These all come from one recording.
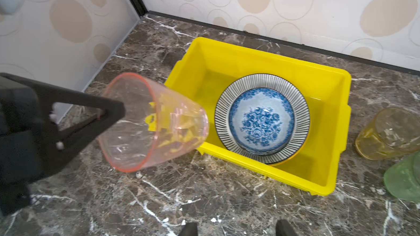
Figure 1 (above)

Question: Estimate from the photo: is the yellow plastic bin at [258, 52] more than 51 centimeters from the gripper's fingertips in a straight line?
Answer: No

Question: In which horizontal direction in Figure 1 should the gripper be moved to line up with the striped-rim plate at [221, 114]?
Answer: Left

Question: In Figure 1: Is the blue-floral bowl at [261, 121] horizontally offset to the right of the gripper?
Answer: Yes

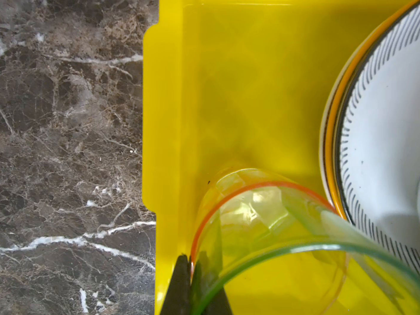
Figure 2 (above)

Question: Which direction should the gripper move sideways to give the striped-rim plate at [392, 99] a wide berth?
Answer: Left

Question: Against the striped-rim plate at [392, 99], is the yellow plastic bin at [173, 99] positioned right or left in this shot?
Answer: Left

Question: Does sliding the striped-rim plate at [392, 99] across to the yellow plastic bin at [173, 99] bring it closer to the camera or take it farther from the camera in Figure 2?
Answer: Closer

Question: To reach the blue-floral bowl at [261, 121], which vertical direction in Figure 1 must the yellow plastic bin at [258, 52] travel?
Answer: Down

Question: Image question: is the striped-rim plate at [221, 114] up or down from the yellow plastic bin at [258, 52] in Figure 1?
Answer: Down

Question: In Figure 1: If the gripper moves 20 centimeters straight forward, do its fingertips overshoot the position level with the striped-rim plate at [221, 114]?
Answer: No

